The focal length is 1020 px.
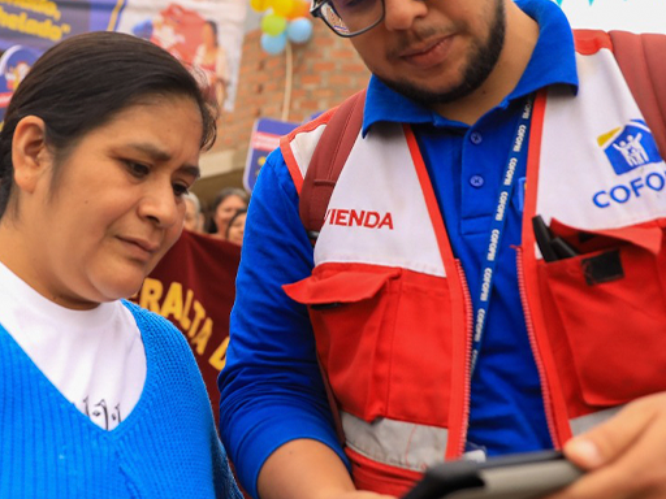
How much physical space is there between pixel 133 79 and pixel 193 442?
2.12 ft

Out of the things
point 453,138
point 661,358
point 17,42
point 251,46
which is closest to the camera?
point 661,358

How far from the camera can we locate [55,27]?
8.48 metres

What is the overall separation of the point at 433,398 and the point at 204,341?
4.17m

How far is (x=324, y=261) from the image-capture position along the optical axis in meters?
1.68

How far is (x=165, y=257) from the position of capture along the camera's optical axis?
5.44 meters

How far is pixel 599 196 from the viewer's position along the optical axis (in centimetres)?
152

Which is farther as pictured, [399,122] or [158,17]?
[158,17]

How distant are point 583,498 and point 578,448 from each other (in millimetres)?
47

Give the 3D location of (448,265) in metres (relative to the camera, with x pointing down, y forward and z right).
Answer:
(0.02, 1.56, 0.17)

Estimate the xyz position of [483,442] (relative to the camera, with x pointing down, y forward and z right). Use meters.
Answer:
(0.28, 1.53, 0.22)

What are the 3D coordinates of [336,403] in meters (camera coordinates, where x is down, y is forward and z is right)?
(0.26, 1.71, 0.00)

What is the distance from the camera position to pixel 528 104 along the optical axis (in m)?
1.64

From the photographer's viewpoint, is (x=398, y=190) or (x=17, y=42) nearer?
(x=398, y=190)

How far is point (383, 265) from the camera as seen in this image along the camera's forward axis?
1.60 meters

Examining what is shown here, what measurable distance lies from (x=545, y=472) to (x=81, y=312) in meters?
0.99

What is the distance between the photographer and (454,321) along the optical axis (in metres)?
1.53

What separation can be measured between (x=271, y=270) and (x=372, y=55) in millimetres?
411

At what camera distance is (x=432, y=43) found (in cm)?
160

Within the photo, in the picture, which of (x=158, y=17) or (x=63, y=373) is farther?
(x=158, y=17)

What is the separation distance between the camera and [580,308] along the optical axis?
4.81 feet

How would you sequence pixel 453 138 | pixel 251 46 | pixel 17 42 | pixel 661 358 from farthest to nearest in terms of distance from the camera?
pixel 251 46 > pixel 17 42 > pixel 453 138 > pixel 661 358

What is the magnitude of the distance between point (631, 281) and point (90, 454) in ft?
2.79
